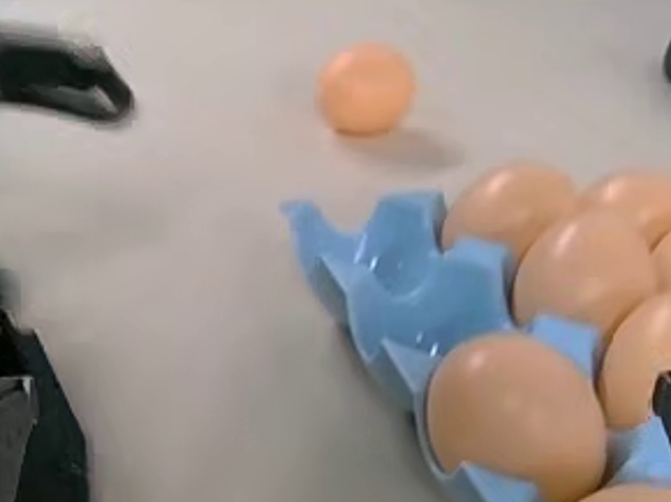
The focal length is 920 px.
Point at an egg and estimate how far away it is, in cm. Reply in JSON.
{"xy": [510, 405], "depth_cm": 22.3}
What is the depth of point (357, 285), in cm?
28.3
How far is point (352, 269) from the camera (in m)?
0.284
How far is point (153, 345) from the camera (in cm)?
29.1
